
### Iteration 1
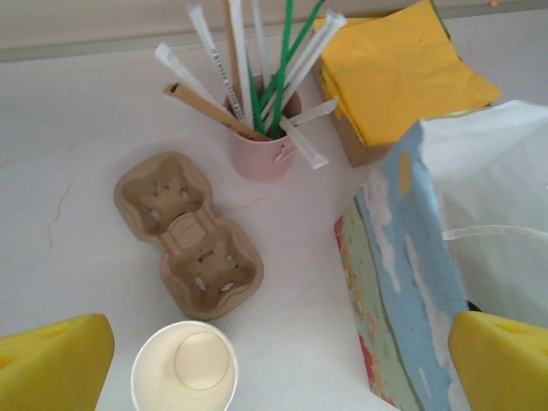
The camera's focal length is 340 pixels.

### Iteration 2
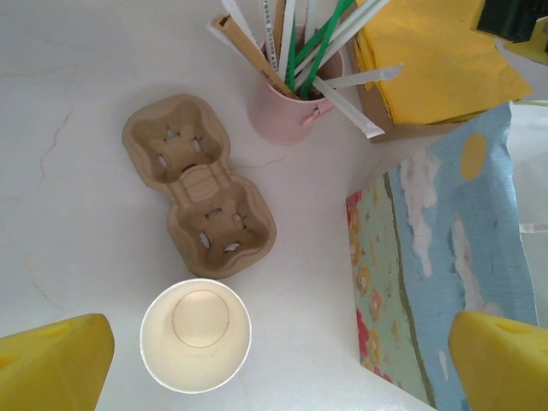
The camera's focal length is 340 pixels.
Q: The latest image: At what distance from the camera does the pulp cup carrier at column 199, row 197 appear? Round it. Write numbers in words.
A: thirty-seven centimetres
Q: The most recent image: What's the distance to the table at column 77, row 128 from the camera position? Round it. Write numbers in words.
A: forty-one centimetres
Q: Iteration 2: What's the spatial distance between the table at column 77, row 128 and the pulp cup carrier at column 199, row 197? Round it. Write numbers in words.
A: eighteen centimetres
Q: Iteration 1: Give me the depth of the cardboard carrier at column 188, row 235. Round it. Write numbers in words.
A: thirty-nine centimetres
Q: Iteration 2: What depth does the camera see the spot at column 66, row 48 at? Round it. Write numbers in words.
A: forty-two centimetres
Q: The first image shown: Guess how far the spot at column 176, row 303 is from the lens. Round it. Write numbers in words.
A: thirty-seven centimetres
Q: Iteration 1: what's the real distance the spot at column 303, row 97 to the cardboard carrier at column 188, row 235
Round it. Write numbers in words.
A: twenty-eight centimetres
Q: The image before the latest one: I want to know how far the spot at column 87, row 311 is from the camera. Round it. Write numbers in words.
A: forty-one centimetres
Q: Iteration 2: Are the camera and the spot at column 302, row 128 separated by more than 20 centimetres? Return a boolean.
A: true
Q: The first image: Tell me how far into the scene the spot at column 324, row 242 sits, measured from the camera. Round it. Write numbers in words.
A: forty-five centimetres
